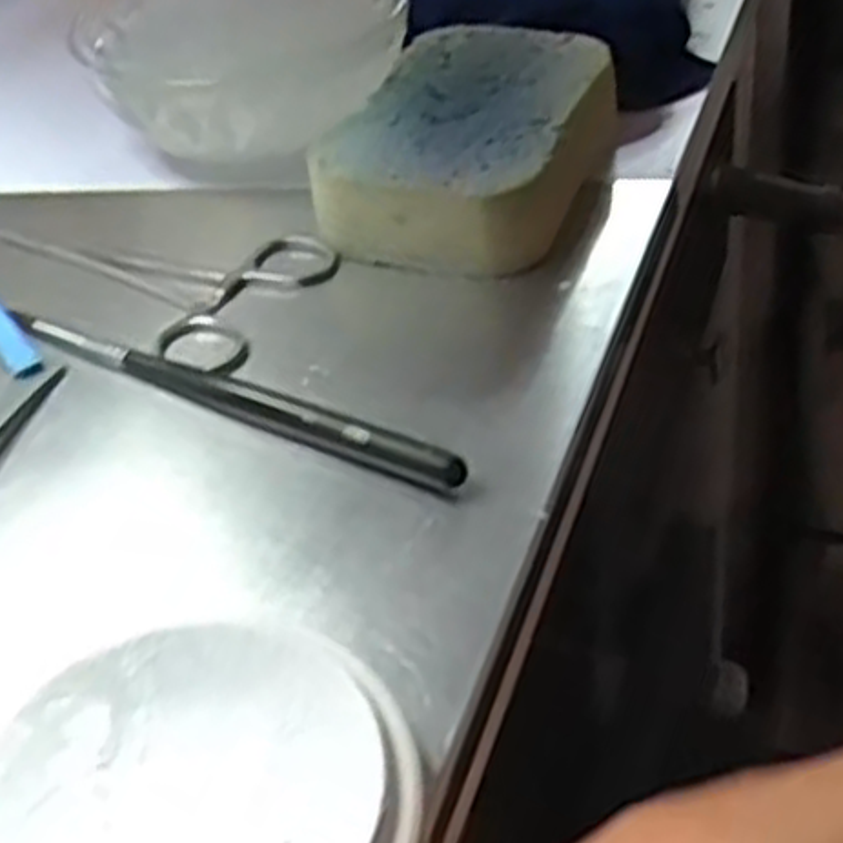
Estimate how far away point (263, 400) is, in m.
0.347
